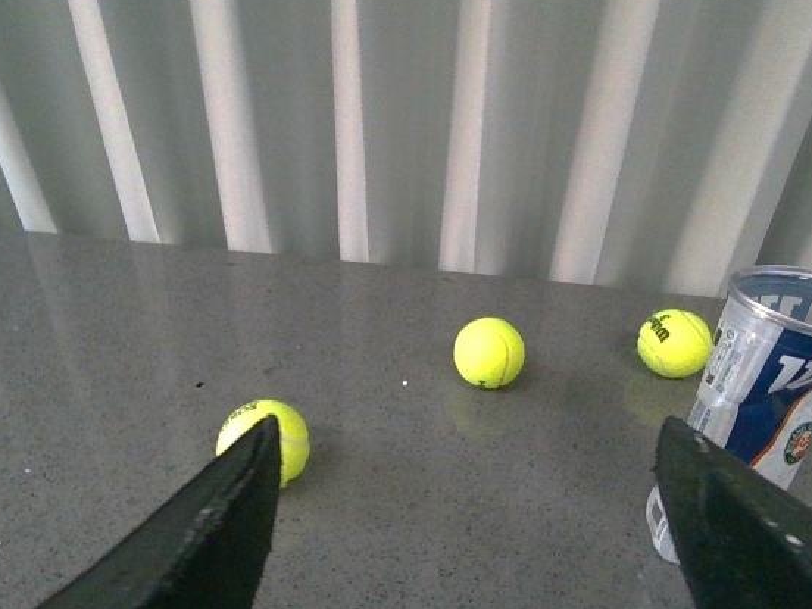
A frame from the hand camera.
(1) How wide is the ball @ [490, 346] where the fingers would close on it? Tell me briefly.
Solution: Around 6.5 cm, I'd say.
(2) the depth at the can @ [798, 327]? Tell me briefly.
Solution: Looks like 28.5 cm.
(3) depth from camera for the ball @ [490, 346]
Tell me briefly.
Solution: I'd say 53.0 cm.
